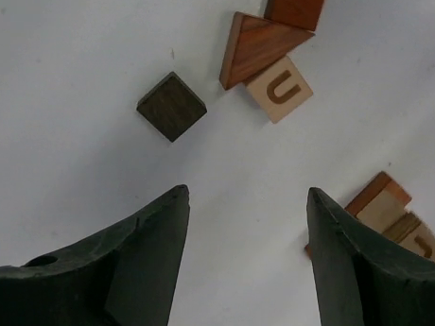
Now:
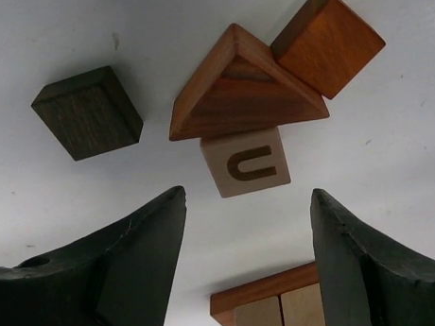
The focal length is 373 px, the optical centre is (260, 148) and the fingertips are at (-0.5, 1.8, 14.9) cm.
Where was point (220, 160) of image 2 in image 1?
[261, 93]
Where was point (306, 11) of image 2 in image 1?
out of view
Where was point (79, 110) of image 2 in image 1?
[165, 101]
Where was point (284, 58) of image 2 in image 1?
[273, 15]
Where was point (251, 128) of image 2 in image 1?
[271, 62]
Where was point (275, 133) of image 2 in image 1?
[287, 59]
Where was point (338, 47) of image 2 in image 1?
out of view
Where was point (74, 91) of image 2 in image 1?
[159, 88]
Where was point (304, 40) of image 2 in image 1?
out of view
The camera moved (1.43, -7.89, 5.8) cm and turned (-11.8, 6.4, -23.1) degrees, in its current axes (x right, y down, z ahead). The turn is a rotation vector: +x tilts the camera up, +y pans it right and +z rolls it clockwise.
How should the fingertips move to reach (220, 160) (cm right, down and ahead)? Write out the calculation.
In image 1: (261, 93)
Lens distortion: small
Without the rotation = (261, 93) rotated by (11.8, -6.4, 23.1) degrees = (258, 9)
Disparity in y = 9 − 160 = -151 px
Pixels from centre = 9 − 148 = -139 px
Depth = (focal length × move down − pixels from centre × move ahead) ÷ disparity = (373 × (-7.89) − (-139) × 5.8) ÷ (-151) = (-2942.97 − (-806.2)) ÷ (-151) = -2136.77 ÷ (-151) = 14.2 cm
Right of the camera = (x − centre x) × depth ÷ focal length = (220 − 260) × 14.2 ÷ 373 = -1.5 cm
Down from the camera = (y − centre y) × depth ÷ focal length = (160 − 148) × 14.2 ÷ 373 = 0.5 cm
Offset = (right, down, depth) − fingertips = (-1.5, 0.5, 14.2) − (-0.5, 1.8, 14.9) = (-1.0, -1.3, -0.7) cm
Between the fingers? maybe
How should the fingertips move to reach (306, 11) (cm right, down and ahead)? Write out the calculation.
In image 1: out of view, so can't triangulate
Estimated depth ≈ 13.2 cm
Right of the camera = (x − centre x) × depth ÷ focal length = (306 − 260) × 13.2 ÷ 373 = 1.6 cm
Down from the camera = (y − centre y) × depth ÷ focal length = (11 − 148) × 13.2 ÷ 373 = -4.8 cm
Offset = (right, down, depth) − fingertips = (1.6, -4.8, 13.2) − (-0.5, 1.8, 14.9) = (2.1, -6.6, -1.7) cm
Between the fingers? no
